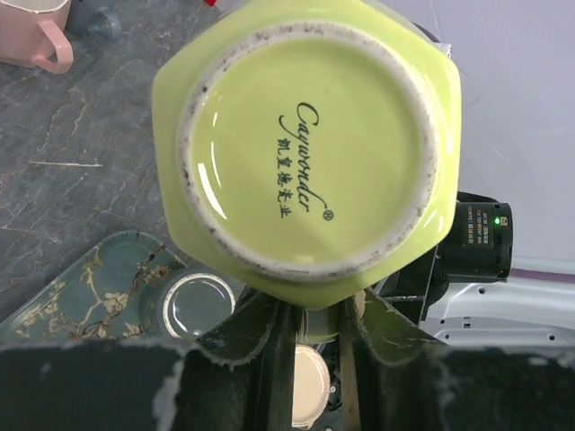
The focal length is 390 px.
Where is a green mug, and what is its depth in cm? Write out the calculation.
Pixel: (306, 98)
Edges: (156, 154), (458, 154)
Apparent size = 458 - 156 = 302 px
True size ≈ 5.7 cm
Distance = focal length · true size / apparent size = 390 · 5.7 / 302 = 7.4 cm
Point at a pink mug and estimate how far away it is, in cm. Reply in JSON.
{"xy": [15, 26], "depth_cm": 36.7}
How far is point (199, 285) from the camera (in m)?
0.385
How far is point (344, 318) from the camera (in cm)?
9.6
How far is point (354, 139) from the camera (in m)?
0.069
